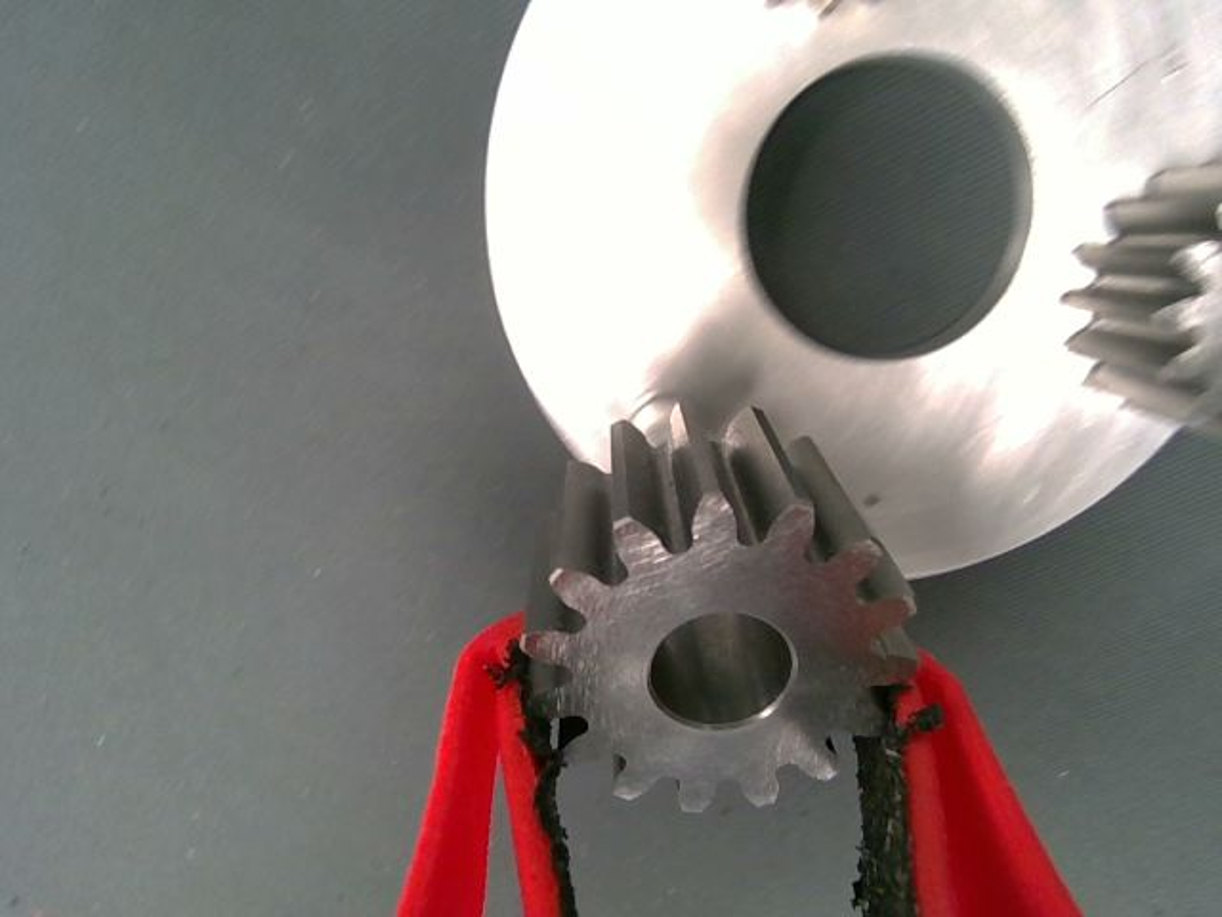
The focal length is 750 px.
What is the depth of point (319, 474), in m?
0.14
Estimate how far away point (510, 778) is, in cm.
7.5
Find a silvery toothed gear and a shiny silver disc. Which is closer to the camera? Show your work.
Silvery toothed gear: pixel (749, 640), depth ≈ 8.4 cm
Shiny silver disc: pixel (638, 106), depth ≈ 11.7 cm
Comparison: 8.4 < 11.7
Closer: silvery toothed gear
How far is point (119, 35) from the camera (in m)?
0.12
